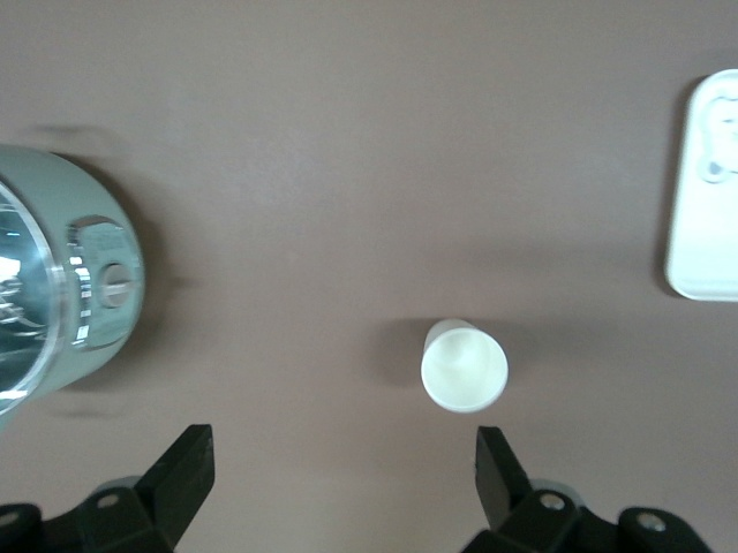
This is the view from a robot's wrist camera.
> Looking at this photo, would you say the pot seen at x=72, y=277 is nearer to the camera than the surface at x=341, y=81?
Yes
> Looking at this photo, would you say the surface at x=80, y=279 is nearer to the camera than the surface at x=249, y=42?
Yes
> Looking at this photo, would you say the surface at x=240, y=125 is nearer to the camera than the surface at x=664, y=513?
No
> Depth reading at the surface at x=196, y=152? A rough figure will do. Say it as you would aloud.
Four hundred sixty-two millimetres
> Camera distance of the surface at x=277, y=470? A rough figure will do. Say it as you would aloud.
Five hundred fourteen millimetres
